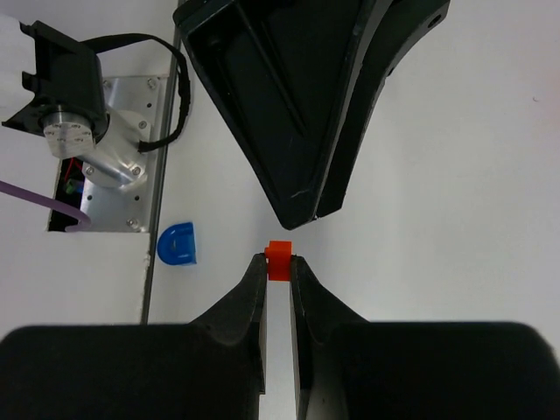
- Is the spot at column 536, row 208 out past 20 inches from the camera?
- Nope.
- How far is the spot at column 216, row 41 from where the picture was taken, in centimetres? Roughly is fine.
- 12 centimetres or so.
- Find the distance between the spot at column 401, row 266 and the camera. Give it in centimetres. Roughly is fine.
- That's 36 centimetres.
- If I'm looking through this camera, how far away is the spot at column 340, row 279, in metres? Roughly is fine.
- Estimated at 0.37 metres.
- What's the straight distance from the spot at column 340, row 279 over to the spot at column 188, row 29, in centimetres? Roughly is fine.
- My estimate is 30 centimetres.
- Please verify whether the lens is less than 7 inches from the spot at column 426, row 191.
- Nope.
